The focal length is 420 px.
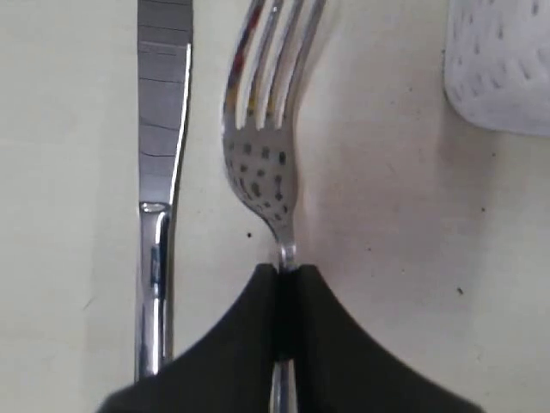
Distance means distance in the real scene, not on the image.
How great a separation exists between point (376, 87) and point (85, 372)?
0.447 ft

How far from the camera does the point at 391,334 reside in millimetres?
134

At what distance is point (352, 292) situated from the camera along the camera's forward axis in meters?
0.14

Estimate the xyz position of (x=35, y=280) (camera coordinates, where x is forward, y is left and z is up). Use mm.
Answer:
(147, 82, -31)

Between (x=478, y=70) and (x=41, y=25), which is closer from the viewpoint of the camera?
(x=478, y=70)

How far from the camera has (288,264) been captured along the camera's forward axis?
0.443 ft

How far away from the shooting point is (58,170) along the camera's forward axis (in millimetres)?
144

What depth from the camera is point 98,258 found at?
0.14 m

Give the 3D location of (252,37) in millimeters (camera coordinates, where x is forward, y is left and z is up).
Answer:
(129, 7, 46)

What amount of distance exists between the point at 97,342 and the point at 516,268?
5.41 inches

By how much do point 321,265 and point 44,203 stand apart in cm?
9.6

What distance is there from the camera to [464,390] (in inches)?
5.21

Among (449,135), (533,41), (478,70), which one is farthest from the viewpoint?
(449,135)

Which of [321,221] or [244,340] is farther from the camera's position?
[321,221]

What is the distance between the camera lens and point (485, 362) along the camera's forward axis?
0.430 feet

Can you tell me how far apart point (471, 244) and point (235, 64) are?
0.297ft

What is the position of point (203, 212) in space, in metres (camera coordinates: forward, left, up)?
(0.139, 0.023, -0.007)

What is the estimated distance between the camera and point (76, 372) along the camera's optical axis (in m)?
0.15

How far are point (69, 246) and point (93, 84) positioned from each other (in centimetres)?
5.5

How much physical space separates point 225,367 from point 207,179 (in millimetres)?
80

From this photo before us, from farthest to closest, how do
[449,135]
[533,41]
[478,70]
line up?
[449,135] > [478,70] > [533,41]

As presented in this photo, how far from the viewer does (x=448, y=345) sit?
132 mm

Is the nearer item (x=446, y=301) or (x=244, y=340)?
(x=244, y=340)
